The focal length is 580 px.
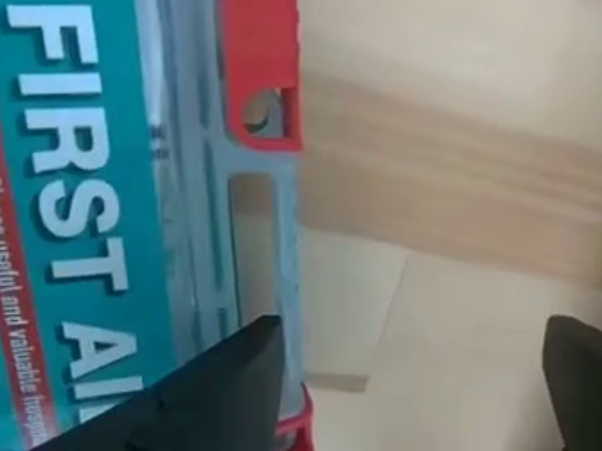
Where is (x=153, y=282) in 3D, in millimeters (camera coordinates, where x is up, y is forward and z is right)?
(-10, 99, -24)

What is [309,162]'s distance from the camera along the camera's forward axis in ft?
0.463

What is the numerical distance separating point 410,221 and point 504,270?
1.30 inches

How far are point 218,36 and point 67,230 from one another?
0.038 m

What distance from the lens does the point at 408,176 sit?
14.6 cm

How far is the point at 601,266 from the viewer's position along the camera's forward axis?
0.164 m

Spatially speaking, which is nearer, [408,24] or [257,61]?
[257,61]

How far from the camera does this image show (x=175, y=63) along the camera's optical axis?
3.48 inches

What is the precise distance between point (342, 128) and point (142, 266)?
0.206 ft

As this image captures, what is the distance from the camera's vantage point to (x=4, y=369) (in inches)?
3.88

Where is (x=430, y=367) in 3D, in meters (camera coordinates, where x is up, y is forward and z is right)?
(-0.041, 0.165, 0.038)

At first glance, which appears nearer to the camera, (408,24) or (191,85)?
(191,85)

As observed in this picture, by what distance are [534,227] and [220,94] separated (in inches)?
4.08

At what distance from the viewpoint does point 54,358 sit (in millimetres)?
100

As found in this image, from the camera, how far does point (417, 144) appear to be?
0.472 feet

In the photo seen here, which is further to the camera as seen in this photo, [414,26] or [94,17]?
[414,26]

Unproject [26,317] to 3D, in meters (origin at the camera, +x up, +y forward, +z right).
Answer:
(-0.015, 0.097, -0.043)

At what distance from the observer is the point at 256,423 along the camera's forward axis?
8.5cm

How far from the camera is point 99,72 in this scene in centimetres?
8.8
